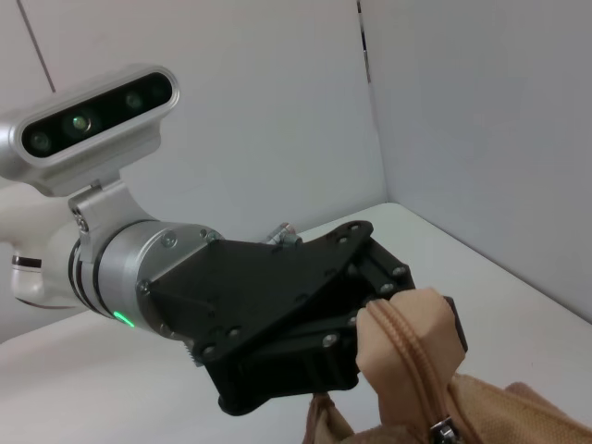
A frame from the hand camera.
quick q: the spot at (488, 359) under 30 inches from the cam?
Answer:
Yes
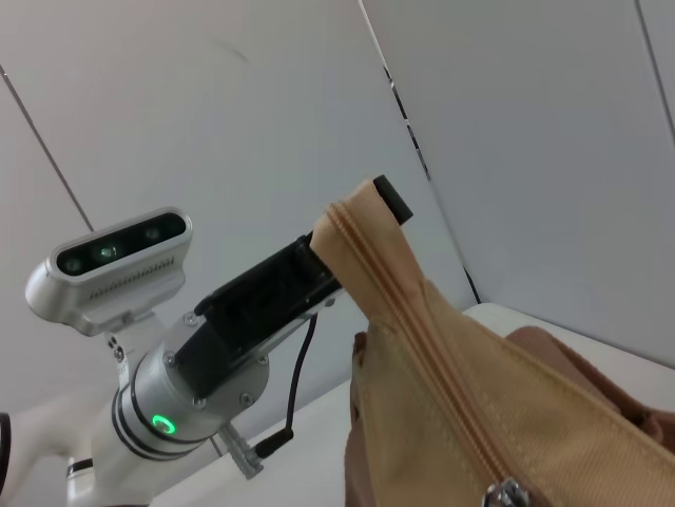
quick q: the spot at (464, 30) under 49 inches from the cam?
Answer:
Yes
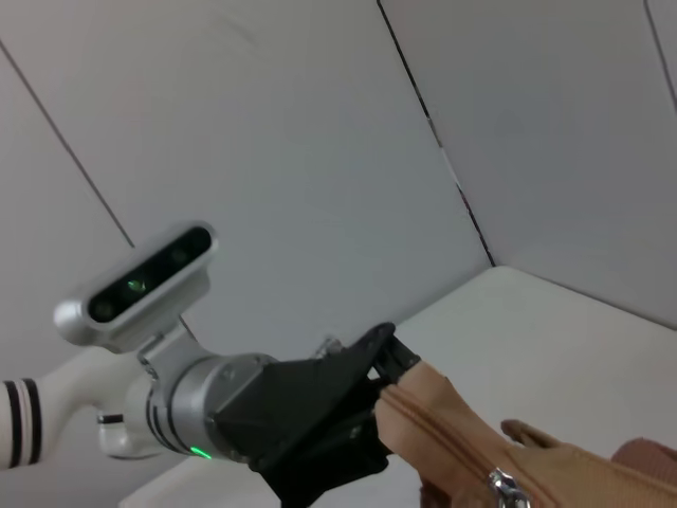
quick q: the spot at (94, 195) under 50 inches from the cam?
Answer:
Yes
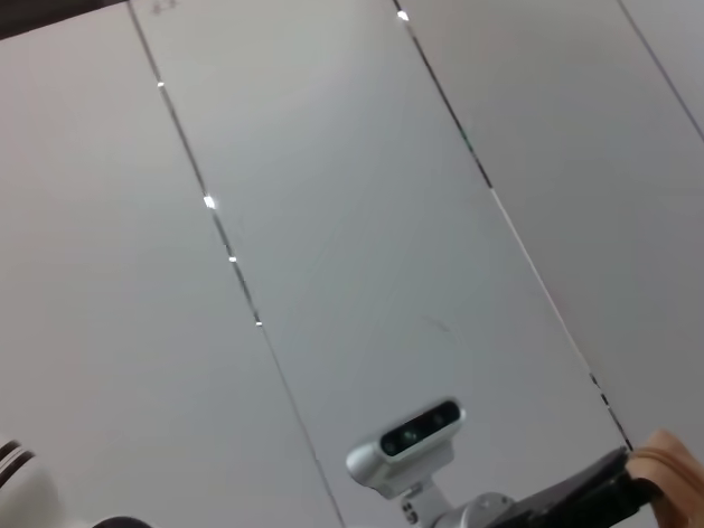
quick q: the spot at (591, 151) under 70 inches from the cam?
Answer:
Yes
